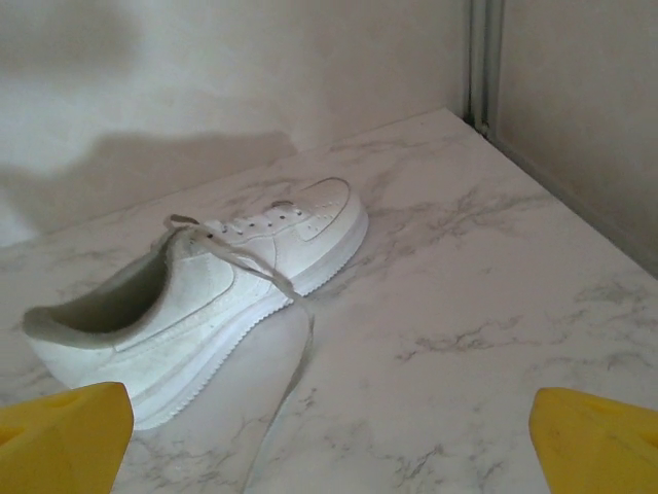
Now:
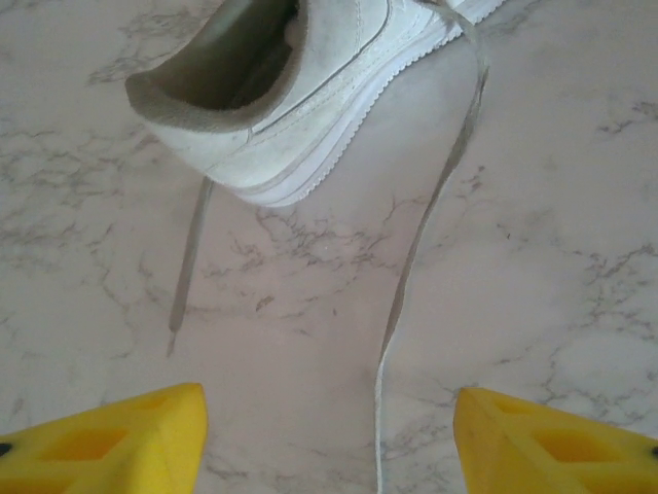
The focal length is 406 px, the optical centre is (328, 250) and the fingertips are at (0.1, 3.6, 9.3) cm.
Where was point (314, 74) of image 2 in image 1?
[172, 312]
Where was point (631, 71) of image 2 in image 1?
[412, 319]
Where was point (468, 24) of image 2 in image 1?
[296, 295]
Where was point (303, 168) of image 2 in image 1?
[166, 390]
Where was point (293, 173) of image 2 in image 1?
[155, 394]
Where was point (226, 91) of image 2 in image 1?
[112, 325]
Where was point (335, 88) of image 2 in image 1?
[191, 324]
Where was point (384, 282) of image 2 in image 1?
out of view
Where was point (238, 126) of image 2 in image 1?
[103, 344]
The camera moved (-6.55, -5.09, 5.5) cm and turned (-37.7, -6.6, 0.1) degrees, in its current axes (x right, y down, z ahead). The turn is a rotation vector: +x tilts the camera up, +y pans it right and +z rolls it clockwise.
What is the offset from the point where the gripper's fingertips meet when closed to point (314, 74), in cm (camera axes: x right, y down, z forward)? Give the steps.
Same point in image 1: (172, 312)
Lens distortion: small
Without the rotation = (172, 312) rotated by (37.7, 6.6, -0.1) degrees = (209, 28)
Shift in x = 209 - 314 = -105 px
Pixels from centre = 209 - 328 = -119 px
Depth = (focal length * move right - pixels from centre * move ahead) / shift = (406 * (-6.55) - (-119) * 5.5) / (-105) = (-2659.3 - (-654.5)) / (-105) = -2004.8 / (-105) = 19.1 cm
Right of the camera = (x - centre x) * depth / focal length = (314 - 328) * 19.1 / 406 = -0.7 cm
Down from the camera = (y - centre y) * depth / focal length = (74 - 250) * 19.1 / 406 = -8.3 cm
From the fingertips = (right, down, depth) - fingertips = (-0.7, -8.3, 19.1) - (0.1, 3.6, 9.3) = (-0.8, -11.9, 9.8) cm
Would closing now pinch that exact spot? no
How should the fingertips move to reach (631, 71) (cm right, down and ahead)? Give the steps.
Same point in image 1: (412, 319)
Lens distortion: small
Without the rotation = (412, 319) rotated by (37.7, 6.6, -0.1) degrees = (477, 30)
Shift in x = 477 - 631 = -154 px
Pixels from centre = 477 - 328 = 149 px
Depth = (focal length * move right - pixels from centre * move ahead) / shift = (406 * (-6.55) - 149 * 5.5) / (-154) = (-2659.3 - 819.5) / (-154) = -3478.8 / (-154) = 22.6 cm
Right of the camera ≈ 17.1 cm
Down from the camera ≈ -10.1 cm
From the fingertips = (right, down, depth) - fingertips = (17.1, -10.1, 22.6) - (0.1, 3.6, 9.3) = (17.0, -13.7, 13.3) cm
Would closing now pinch that exact spot? no
